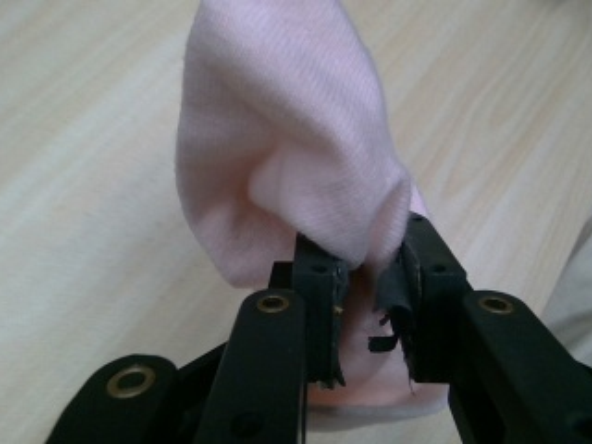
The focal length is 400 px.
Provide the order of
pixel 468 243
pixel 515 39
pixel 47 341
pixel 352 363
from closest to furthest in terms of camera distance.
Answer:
pixel 352 363
pixel 47 341
pixel 468 243
pixel 515 39

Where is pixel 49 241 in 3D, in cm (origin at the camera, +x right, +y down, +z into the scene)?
(-9.1, 0.7, 15.6)

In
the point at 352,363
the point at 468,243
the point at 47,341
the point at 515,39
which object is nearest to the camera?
the point at 352,363

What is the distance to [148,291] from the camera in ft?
0.51

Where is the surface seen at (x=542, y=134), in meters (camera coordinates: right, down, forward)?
(0.128, -0.046, 0.198)

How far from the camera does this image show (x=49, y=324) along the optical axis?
14.8cm

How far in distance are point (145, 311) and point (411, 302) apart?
10.9 cm

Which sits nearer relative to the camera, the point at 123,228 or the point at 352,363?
the point at 352,363

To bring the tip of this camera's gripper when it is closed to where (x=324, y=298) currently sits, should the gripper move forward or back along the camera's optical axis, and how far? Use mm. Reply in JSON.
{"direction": "back", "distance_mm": 36}

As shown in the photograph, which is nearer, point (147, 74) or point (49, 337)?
point (49, 337)

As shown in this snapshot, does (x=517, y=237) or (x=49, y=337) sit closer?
(x=49, y=337)

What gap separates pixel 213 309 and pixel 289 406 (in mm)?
109

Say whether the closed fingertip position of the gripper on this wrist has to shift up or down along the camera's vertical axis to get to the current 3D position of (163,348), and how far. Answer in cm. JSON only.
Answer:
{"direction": "down", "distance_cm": 3.9}

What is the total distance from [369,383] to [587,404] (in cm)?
5.3

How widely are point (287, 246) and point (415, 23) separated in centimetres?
17.1

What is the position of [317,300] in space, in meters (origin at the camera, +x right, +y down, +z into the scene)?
(0.004, 0.015, 0.077)

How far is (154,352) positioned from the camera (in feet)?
0.49

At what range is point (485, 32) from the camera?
0.21m

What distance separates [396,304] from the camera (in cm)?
7.9

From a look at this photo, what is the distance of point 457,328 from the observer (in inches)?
2.89

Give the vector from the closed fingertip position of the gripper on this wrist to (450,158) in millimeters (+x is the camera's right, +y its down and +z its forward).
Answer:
(56, -38, 74)

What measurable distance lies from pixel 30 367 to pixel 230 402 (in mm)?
126

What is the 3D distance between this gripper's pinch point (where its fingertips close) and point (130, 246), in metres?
0.09

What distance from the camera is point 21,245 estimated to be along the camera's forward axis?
0.15 m

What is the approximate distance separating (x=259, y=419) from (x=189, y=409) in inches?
0.78

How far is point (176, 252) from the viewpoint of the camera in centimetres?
16.0

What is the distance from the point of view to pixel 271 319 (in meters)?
0.07
